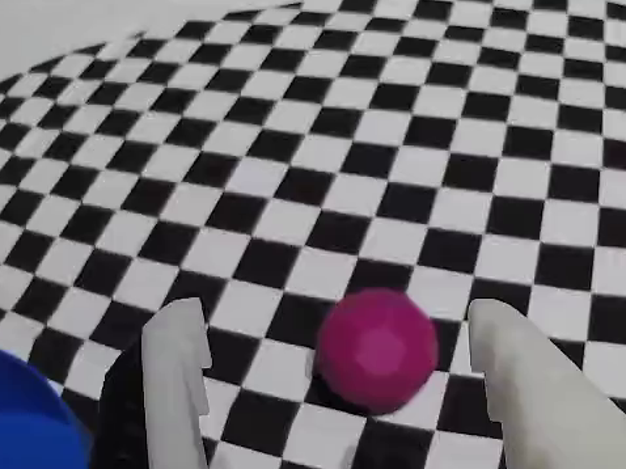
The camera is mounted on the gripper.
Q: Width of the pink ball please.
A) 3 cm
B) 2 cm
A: A
